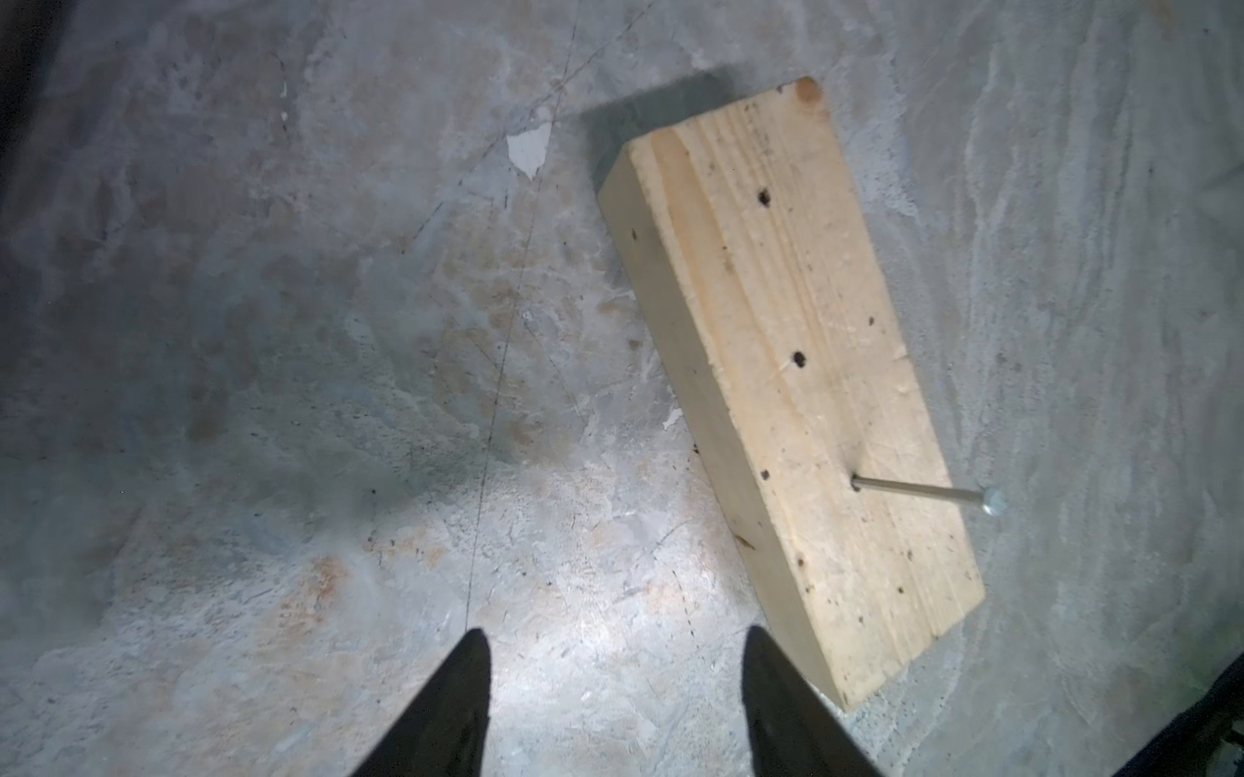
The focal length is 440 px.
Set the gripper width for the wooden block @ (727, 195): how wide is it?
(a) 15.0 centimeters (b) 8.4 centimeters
(b)
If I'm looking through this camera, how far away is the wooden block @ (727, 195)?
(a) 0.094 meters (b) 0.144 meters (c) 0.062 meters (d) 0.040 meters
(b)
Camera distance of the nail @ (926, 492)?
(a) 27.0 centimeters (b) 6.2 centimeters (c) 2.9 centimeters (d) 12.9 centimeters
(d)
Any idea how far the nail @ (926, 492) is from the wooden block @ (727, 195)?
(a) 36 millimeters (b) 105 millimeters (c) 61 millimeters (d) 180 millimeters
(b)
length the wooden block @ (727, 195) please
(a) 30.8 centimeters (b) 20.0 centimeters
(b)
